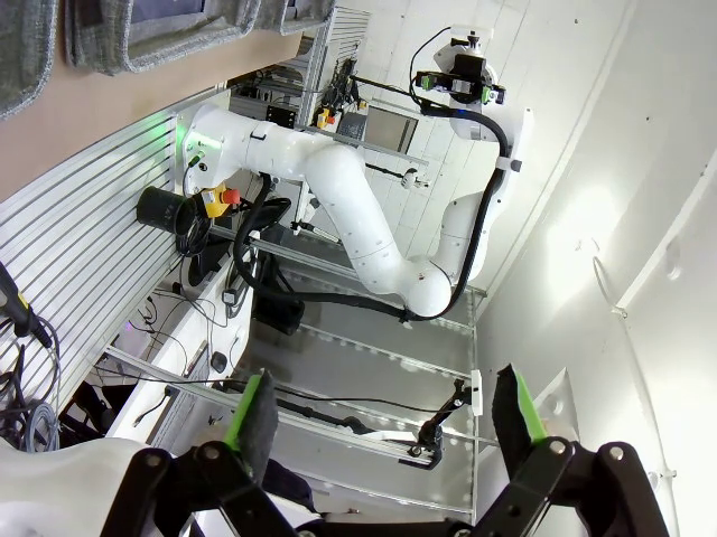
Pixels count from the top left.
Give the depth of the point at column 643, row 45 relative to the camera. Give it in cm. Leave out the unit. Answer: 215
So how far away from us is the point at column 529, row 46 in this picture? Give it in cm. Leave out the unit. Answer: 283
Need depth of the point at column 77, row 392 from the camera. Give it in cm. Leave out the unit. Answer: 130
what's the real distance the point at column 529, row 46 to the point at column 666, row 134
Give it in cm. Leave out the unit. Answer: 154
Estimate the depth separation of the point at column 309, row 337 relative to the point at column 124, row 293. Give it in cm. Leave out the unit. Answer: 255
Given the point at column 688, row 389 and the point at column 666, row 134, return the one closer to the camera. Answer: point at column 688, row 389
